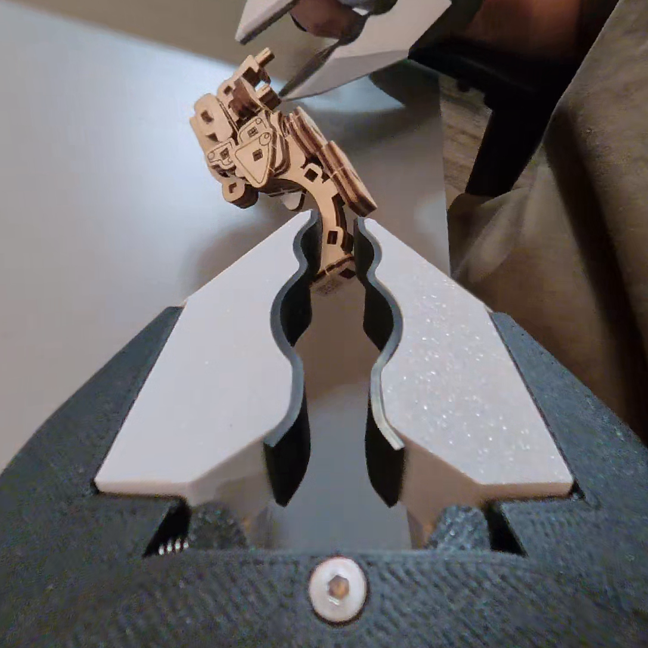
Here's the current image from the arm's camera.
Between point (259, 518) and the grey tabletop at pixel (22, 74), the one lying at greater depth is the grey tabletop at pixel (22, 74).
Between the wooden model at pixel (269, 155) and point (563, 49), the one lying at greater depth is point (563, 49).
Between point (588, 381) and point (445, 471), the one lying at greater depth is point (588, 381).
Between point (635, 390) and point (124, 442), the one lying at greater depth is point (635, 390).
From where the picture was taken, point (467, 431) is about 73 mm away.
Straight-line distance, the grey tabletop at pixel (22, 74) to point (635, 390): 313 mm.
